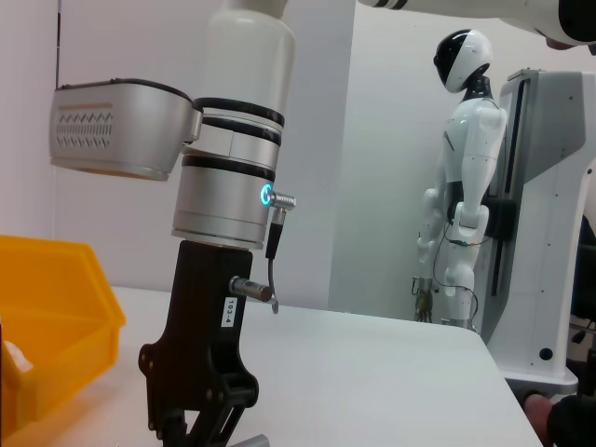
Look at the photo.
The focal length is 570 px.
What's the distance from my viewpoint to the yellow trash can at (56, 308)?
Answer:
0.473 metres
Would point (207, 334) be more than 0.2 metres from the camera in this shot?
Answer:
yes
How distant is the yellow trash can at (56, 308) from point (557, 75)?
Answer:
1.793 metres
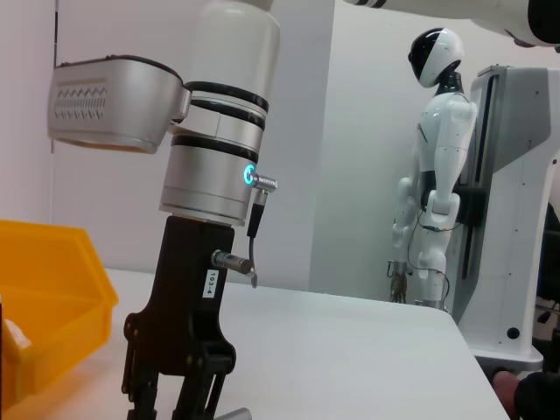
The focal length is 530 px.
What's the distance from my viewpoint to point (326, 290)?
Answer:
2.603 metres
Would the trash can at (48, 298) be more than 0.9 metres from the camera in this shot?
Answer:
no
How distant is the trash can at (48, 298) from point (326, 217)?
Answer:
2.138 metres
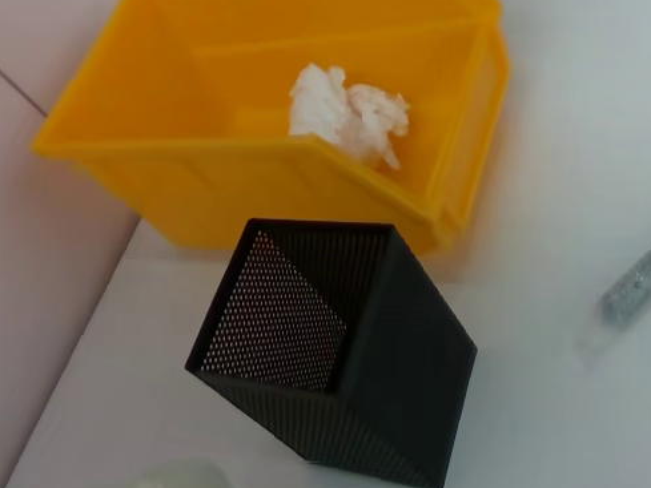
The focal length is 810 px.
What's the distance from my viewpoint to the bin at (179, 176)?
Answer:
0.419 metres
Would point (111, 456) be more than 0.3 metres from the camera in this shot?
Answer:
yes
How distant is the bin at (179, 176) from point (557, 228)?
Answer:
0.195 metres
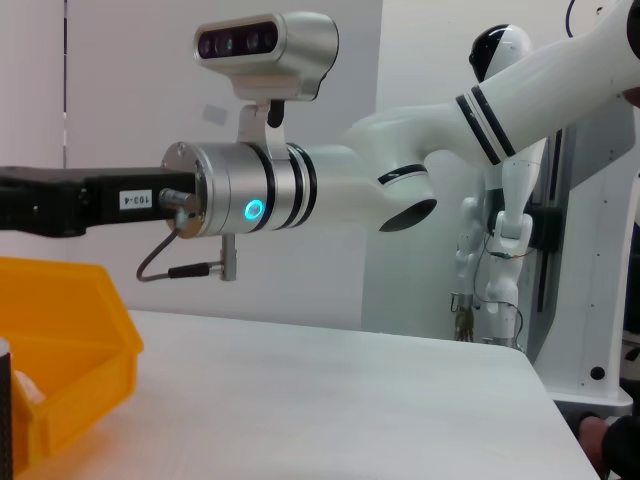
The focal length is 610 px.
What's the distance from my viewpoint to the yellow trash can at (60, 350)?
Answer:
0.472 metres
Would point (593, 339) be more than 4 metres from the camera in this shot?
Answer:
no
How distant is point (262, 324) from the yellow trash can at (60, 350)?
Answer:
0.327 metres
